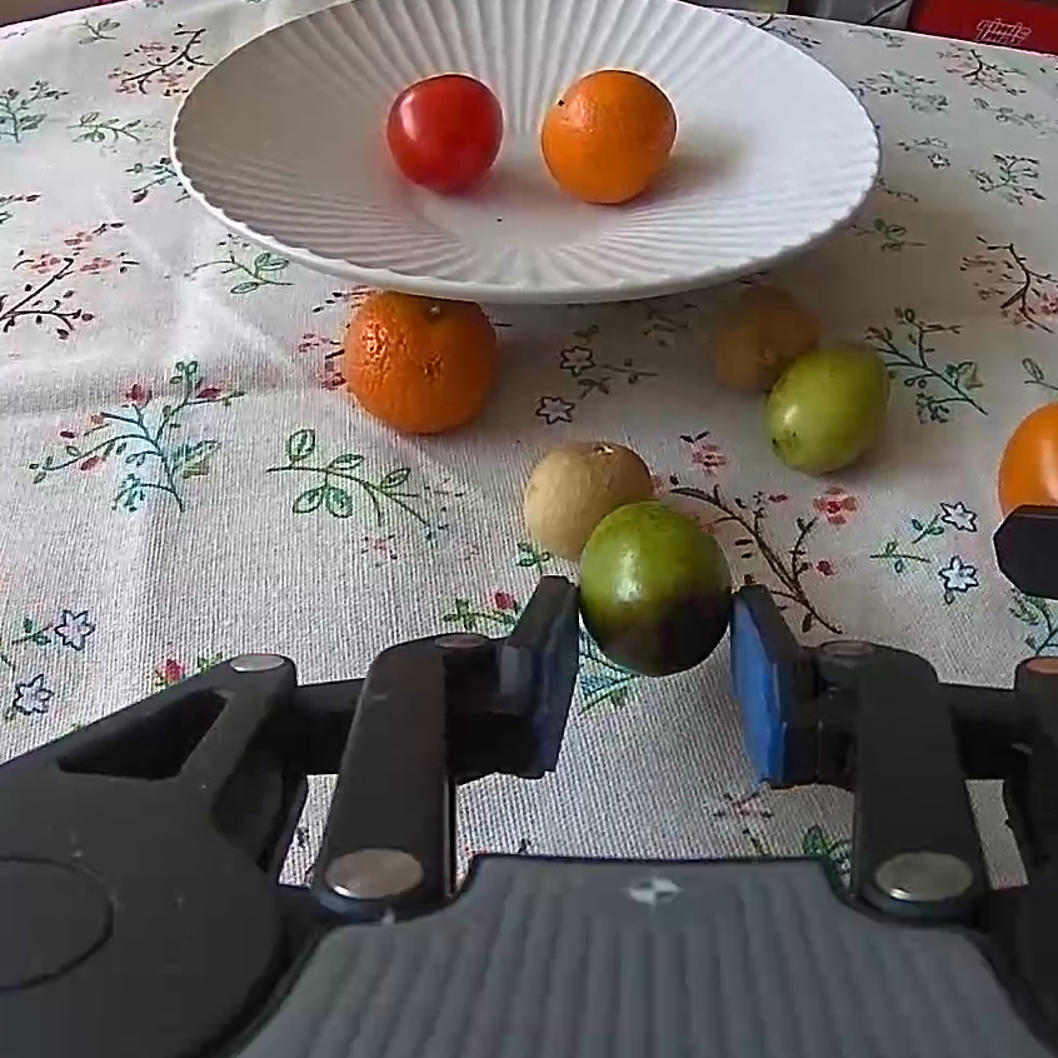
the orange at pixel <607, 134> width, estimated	3.7cm
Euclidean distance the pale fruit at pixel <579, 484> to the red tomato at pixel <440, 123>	14.1cm
